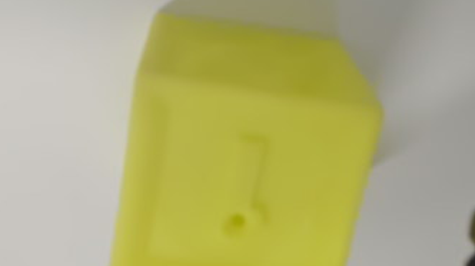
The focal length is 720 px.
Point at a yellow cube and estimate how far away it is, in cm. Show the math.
Location: (256, 120)
Edge pixels: (128, 149), (364, 183)
Span in the image = √((364 - 128)² + (183 - 149)²) = 238 px
True span ≈ 5.3 cm
Distance = focal length · true span / span in the image = 720 · 5.3 / 238 = 16.0 cm
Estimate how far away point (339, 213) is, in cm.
16.4
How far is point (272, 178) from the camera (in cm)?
16.3
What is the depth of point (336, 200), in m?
0.163
